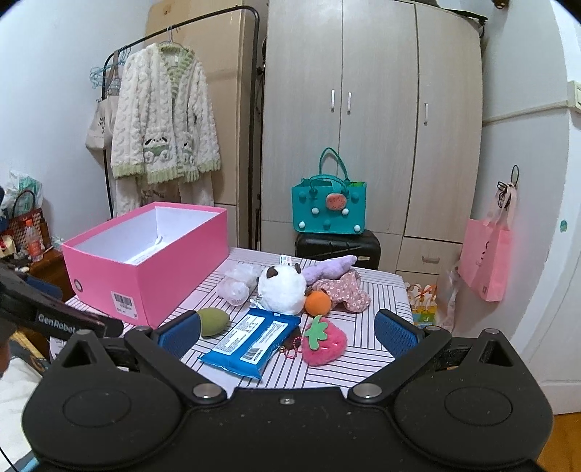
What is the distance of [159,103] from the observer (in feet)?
3.027

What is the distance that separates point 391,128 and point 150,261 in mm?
1125

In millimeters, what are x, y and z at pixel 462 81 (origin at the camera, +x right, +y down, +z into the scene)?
(827, -808, 878)

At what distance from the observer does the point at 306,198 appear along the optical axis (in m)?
1.073

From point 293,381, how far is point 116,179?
103.4 cm

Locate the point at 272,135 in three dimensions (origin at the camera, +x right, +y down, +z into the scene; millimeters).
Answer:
(-65, -539, 1161)

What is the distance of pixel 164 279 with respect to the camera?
0.377 metres

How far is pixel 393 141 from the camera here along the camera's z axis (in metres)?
1.076

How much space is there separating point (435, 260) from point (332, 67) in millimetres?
1064

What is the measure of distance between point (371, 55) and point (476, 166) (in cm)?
71.7

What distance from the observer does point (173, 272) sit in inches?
15.64

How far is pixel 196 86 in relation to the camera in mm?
1073

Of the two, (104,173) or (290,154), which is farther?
(104,173)

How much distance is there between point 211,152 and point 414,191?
982 millimetres

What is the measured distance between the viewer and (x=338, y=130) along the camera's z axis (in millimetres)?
1105

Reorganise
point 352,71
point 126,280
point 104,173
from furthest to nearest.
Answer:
point 104,173, point 352,71, point 126,280

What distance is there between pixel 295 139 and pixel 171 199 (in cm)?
80.8

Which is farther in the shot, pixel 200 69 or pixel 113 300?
pixel 200 69

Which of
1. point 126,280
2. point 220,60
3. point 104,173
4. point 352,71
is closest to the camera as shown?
point 126,280

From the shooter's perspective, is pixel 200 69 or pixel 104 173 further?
pixel 104 173

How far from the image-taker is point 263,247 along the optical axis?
1391mm

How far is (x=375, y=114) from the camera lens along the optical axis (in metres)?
1.046

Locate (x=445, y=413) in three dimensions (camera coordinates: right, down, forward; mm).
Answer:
(34, 34, 43)
